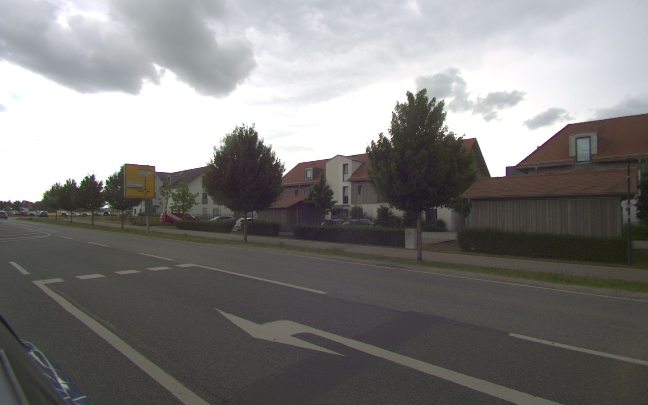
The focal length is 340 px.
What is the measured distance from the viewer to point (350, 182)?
137 feet

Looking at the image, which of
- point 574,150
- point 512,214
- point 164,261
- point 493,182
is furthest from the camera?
point 574,150

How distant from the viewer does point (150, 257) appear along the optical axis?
11.1 metres

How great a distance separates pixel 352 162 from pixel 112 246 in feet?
106

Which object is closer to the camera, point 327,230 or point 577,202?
point 577,202

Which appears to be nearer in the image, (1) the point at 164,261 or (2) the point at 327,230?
(1) the point at 164,261

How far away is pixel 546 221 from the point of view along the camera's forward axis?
16274mm

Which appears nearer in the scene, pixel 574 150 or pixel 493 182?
pixel 493 182

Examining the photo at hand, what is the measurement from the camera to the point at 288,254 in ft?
43.9

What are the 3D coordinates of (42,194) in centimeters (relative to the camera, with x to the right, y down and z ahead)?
(-5050, -113, 6136)

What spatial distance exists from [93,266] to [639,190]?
794 inches

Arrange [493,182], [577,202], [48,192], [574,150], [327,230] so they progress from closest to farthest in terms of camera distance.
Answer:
[577,202]
[493,182]
[327,230]
[574,150]
[48,192]

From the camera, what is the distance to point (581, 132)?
27.3m

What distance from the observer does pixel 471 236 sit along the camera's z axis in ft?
57.5

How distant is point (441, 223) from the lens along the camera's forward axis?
3279cm

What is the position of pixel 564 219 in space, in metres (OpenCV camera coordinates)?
(11.55, 0.84, 15.82)

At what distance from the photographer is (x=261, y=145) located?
22651mm

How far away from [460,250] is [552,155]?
17.6 meters

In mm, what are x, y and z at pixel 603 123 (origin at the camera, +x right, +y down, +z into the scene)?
(25365, -6720, 29988)

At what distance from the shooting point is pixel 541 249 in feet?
51.3

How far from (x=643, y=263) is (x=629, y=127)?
20794 mm

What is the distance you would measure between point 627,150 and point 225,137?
29609mm

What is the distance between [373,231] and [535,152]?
19239 mm
